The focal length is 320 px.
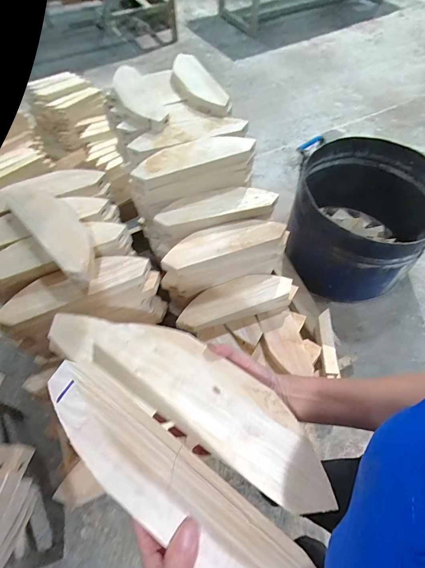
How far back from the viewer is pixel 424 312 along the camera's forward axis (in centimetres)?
136.5

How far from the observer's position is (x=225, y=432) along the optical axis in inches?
14.27

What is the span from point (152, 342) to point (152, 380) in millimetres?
45

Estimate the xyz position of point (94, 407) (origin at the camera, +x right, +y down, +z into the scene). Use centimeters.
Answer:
(-10.8, 11.2, 29.4)

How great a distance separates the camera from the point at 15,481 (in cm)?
38.5

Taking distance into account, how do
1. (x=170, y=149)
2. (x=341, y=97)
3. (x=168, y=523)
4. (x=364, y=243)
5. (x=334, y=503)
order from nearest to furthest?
(x=168, y=523) → (x=334, y=503) → (x=170, y=149) → (x=364, y=243) → (x=341, y=97)

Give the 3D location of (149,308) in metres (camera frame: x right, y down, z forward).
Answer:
(-0.161, 0.063, 0.827)

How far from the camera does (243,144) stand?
32.42 inches

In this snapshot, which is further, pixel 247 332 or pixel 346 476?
pixel 247 332

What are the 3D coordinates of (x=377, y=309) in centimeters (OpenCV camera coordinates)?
(71.3, 10.8, 138.7)

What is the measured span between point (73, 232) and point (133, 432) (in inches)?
21.00

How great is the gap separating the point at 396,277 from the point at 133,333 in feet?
3.826

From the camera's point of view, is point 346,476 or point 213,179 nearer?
point 346,476

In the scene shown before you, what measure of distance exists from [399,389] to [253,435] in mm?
171

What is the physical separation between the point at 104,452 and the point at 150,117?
0.799 metres

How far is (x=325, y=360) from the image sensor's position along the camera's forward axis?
1.125 m

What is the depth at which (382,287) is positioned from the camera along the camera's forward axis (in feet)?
4.266

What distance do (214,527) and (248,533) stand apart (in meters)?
0.046

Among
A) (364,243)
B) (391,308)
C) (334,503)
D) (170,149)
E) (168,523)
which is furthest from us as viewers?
(391,308)

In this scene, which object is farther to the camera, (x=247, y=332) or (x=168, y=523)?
(x=247, y=332)

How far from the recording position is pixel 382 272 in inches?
46.51

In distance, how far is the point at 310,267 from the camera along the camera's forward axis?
1309 millimetres

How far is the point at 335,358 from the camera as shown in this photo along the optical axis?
1134 millimetres
